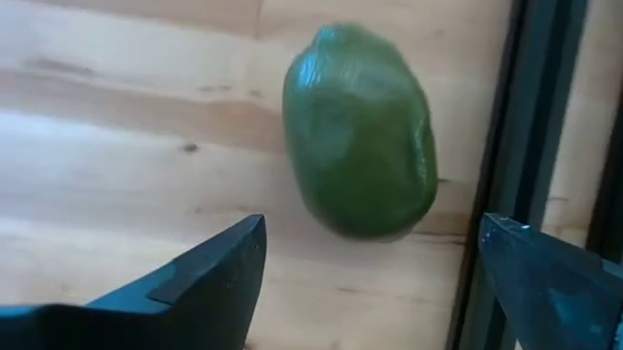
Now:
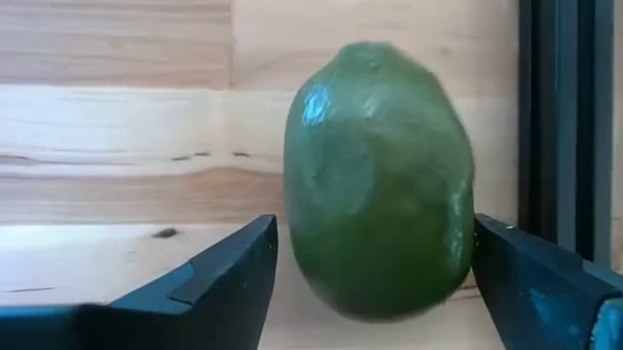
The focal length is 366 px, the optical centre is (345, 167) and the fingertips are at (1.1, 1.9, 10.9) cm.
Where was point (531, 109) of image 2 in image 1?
[505, 91]
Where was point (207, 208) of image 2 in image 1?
[224, 133]
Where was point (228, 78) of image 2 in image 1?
[255, 28]
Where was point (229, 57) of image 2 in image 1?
[258, 12]
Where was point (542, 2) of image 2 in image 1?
out of view
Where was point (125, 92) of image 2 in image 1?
[168, 30]
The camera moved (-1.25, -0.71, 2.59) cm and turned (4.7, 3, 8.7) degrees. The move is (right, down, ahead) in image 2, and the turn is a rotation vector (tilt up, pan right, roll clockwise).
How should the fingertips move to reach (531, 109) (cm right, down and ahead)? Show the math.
Same point in image 1: (505, 91)
Lens distortion: small
Without the rotation = (505, 91) rotated by (-4.7, -3, -8.7) degrees = (470, 102)
Shift in x = 470 - 531 = -61 px
Pixels from centre = 470 - 345 = 125 px
Depth = (focal length · move right - pixels from centre · move ahead) / shift = (366 · (-1.25) - 125 · 2.59) / (-61) = (-457.5 - 323.75) / (-61) = -781.25 / (-61) = 12.8 cm
Right of the camera = (x - centre x) · depth / focal length = (531 - 345) · 12.8 / 366 = 6.5 cm
Down from the camera = (y - centre y) · depth / focal length = (109 - 167) · 12.8 / 366 = -2.0 cm
Offset = (right, down, depth) - fingertips = (6.5, -2.0, 12.8) - (1.1, 1.9, 10.9) = (5.4, -3.9, 1.9) cm
Would the fingertips close on that exact spot? no
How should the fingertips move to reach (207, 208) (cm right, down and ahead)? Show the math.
Same point in image 1: (224, 133)
Lens distortion: small
Without the rotation = (224, 133) rotated by (-4.7, -3, -8.7) degrees = (201, 183)
Shift in y = 183 - 208 = -25 px
Pixels from centre = 183 - 167 = 16 px
Depth = (focal length · move down - pixels from centre · move ahead) / shift = (366 · (-0.71) - 16 · 2.59) / (-25) = (-259.86 - 41.44) / (-25) = -301.3 / (-25) = 12.1 cm
Right of the camera = (x - centre x) · depth / focal length = (207 - 345) · 12.1 / 366 = -4.6 cm
Down from the camera = (y - centre y) · depth / focal length = (208 - 167) · 12.1 / 366 = 1.4 cm
Offset = (right, down, depth) - fingertips = (-4.6, 1.4, 12.1) - (1.1, 1.9, 10.9) = (-5.7, -0.5, 1.2) cm
Would the fingertips close on that exact spot? no
